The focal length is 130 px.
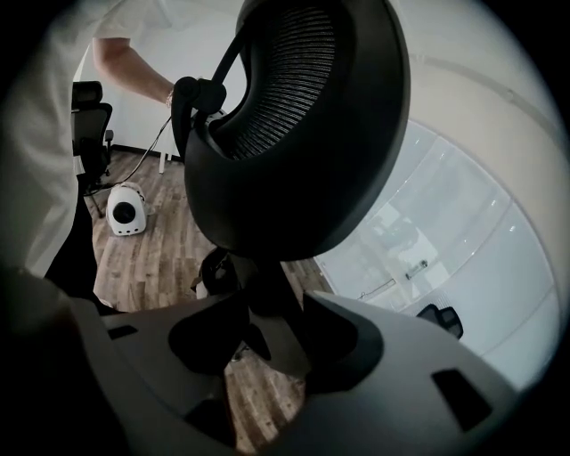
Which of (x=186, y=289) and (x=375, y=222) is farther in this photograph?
(x=375, y=222)

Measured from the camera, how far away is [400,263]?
1.170 m

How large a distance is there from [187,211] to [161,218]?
0.311 metres

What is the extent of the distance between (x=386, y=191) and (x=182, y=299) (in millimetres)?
2260

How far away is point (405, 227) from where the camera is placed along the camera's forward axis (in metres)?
1.173

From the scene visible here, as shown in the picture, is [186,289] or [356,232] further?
[356,232]

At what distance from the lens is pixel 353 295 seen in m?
1.520

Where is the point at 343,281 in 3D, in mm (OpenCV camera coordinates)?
(804, 756, 1659)

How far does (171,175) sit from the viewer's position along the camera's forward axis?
61.16 inches

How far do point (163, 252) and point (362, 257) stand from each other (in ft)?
6.837

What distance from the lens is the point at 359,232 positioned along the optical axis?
1587 mm

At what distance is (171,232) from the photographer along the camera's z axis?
105.7cm

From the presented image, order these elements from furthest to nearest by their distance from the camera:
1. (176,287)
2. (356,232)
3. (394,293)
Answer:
(356,232) → (394,293) → (176,287)

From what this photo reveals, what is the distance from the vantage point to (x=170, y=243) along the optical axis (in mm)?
980

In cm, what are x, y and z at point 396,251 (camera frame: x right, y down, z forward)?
(124.4, 28.2, 121.7)

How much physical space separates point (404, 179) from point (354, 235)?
3.041ft

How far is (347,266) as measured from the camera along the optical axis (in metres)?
1.646
